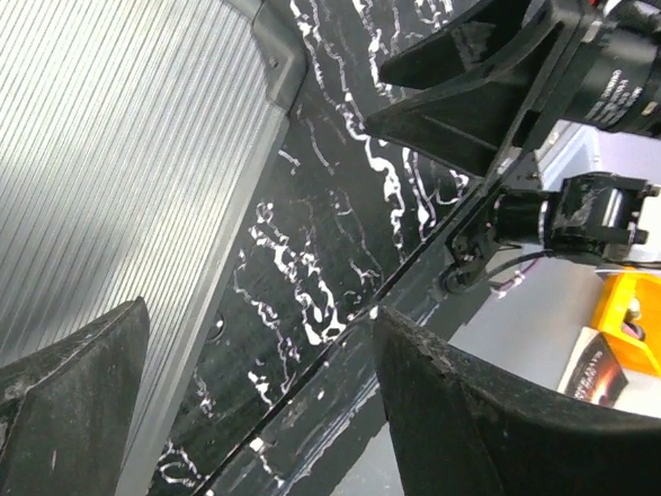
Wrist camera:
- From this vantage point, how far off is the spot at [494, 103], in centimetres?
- Somewhere near 27.6 centimetres.
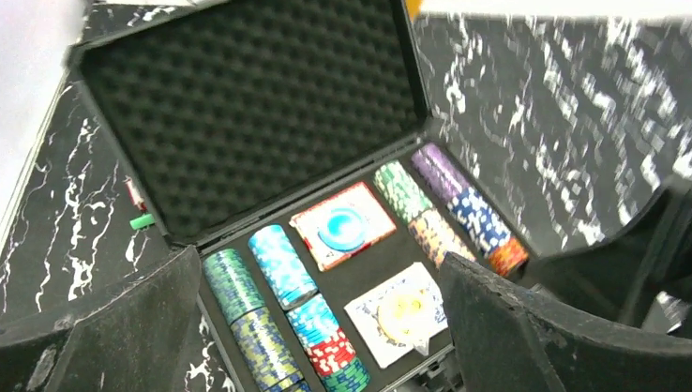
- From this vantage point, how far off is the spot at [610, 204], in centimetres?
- Somewhere near 53.2 centimetres.
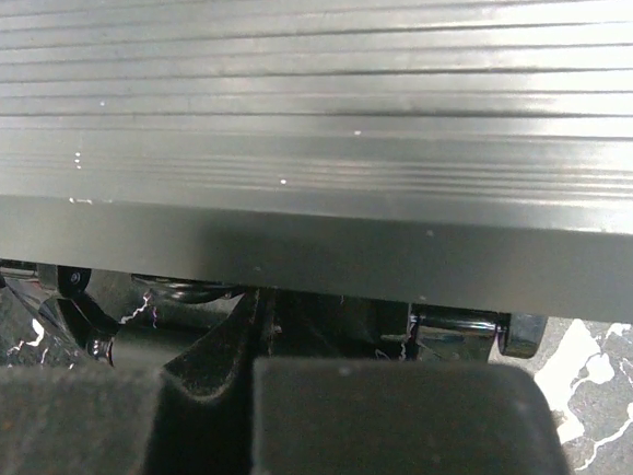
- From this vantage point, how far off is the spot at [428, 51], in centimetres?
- Somewhere near 5.3 centimetres.
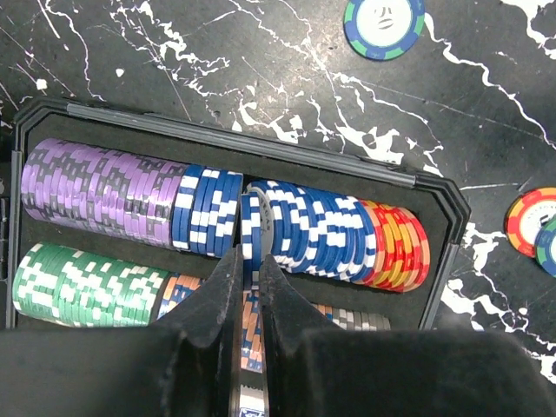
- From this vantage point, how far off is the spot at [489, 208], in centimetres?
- Somewhere near 21.5 centimetres.
